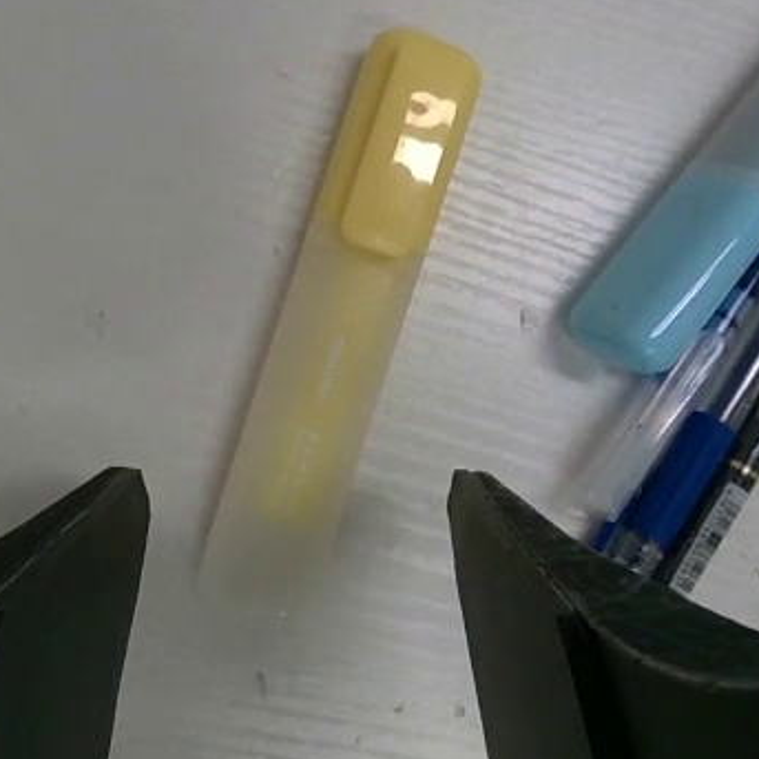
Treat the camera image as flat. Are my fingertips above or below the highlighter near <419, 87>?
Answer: below
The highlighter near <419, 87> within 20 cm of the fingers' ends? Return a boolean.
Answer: true
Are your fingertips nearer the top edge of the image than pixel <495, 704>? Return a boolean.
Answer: true
